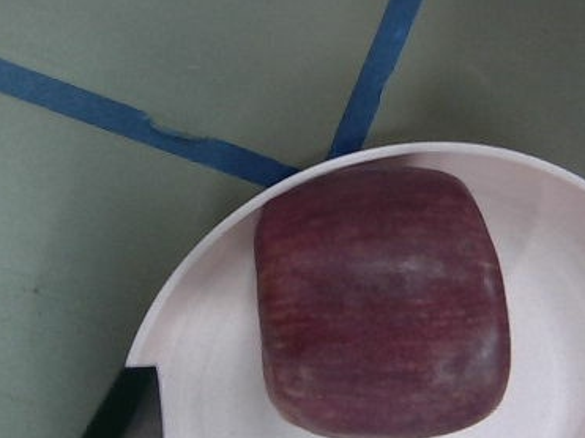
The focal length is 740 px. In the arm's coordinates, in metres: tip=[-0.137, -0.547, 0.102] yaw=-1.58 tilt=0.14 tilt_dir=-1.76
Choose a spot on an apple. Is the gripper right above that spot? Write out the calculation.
Apple: pixel (379, 303)
Where the gripper would land: (368, 358)
Offset right in the image ≈ 0.003 m
Offset up in the image ≈ 0.013 m
Image right, in the arm's axes = (cos(yaw), sin(yaw)) = (cos(-1.58), sin(-1.58)) = (-0.009, -1.000)
Image up, in the arm's axes = (-sin(yaw), cos(yaw)) = (1.000, -0.009)
Move = offset right × image right + offset up × image up = 0.003 × (-0.009, -1.000) + 0.013 × (1.000, -0.009) = (0.013, -0.003) m
Goal = tip + move = (-0.137, -0.547) + (0.013, -0.003) = (-0.124, -0.550) m
Distance to move = √(0.013² + (-0.003)²) = 0.013 m
Lined up (within 0.02 m)? 0.013 < 0.02, so yes
